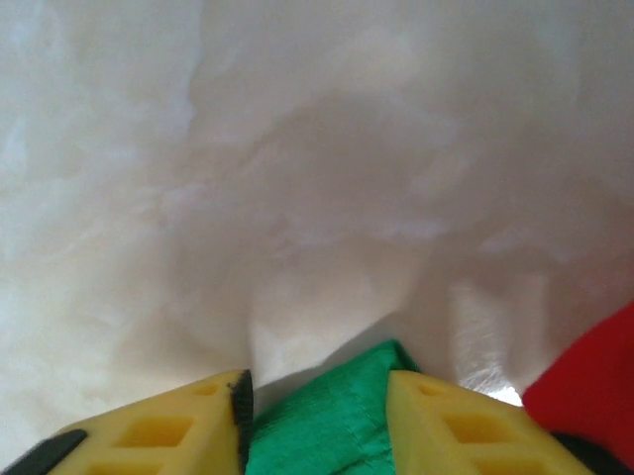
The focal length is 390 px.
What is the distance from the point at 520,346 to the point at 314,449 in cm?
5.7

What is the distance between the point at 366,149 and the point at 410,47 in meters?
0.022

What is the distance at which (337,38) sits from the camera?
0.077 metres

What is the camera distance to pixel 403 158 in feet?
0.268

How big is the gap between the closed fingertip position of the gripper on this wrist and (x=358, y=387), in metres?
0.009

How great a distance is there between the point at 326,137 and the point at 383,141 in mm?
12

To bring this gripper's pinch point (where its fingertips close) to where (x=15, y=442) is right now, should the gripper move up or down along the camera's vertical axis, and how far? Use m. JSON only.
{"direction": "down", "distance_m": 0.020}

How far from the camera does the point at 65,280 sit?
3.66 inches

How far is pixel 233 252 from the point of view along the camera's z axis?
8.9 centimetres

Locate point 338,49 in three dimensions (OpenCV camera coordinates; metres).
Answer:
(0.004, -0.038, 0.078)

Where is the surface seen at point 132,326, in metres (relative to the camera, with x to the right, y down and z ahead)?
(-0.045, 0.021, 0.095)

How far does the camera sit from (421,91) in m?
0.078

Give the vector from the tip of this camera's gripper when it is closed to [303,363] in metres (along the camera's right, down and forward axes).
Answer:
(-0.004, -0.006, 0.001)

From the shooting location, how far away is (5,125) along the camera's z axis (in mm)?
85

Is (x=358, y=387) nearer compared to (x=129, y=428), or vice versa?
(x=129, y=428)

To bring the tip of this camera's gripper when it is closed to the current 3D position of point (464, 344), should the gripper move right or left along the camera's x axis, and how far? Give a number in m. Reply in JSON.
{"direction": "right", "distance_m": 0.034}

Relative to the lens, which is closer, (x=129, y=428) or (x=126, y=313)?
(x=129, y=428)

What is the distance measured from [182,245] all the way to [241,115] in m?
0.032

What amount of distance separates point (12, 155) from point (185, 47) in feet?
0.154

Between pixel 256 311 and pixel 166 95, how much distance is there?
0.168ft

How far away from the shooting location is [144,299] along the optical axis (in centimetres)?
9.3

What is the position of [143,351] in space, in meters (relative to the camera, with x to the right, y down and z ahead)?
(-0.043, 0.027, 0.096)

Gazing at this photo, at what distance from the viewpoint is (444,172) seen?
0.269ft

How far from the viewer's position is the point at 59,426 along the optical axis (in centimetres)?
10.3
